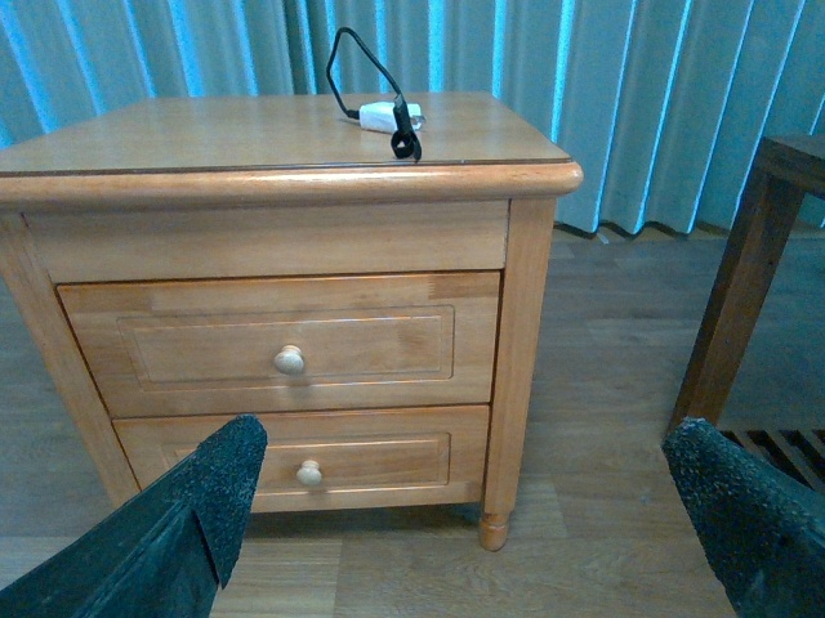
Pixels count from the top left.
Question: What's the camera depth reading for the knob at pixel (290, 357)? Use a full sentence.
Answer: The knob at pixel (290, 357) has a depth from the camera of 18.1 inches.

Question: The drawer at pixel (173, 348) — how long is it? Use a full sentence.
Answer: A ruler laid along the drawer at pixel (173, 348) would read about 15.1 inches.

